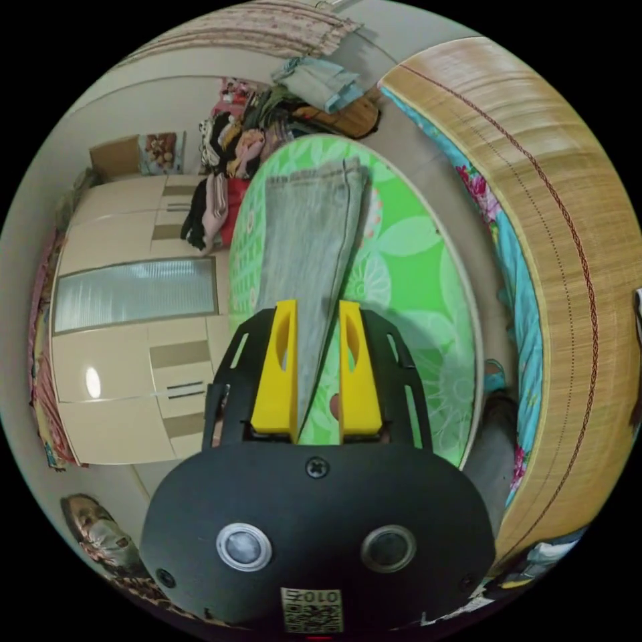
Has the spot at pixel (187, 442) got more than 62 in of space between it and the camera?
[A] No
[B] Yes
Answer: [A]
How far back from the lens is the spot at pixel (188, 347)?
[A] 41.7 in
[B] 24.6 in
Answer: [A]
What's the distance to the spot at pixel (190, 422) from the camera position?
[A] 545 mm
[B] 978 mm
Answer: [B]
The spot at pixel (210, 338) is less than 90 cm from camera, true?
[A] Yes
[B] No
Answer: [B]
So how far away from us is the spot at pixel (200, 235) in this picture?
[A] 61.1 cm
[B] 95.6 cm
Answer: [B]
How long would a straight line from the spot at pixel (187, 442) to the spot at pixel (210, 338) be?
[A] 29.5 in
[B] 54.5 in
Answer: [A]
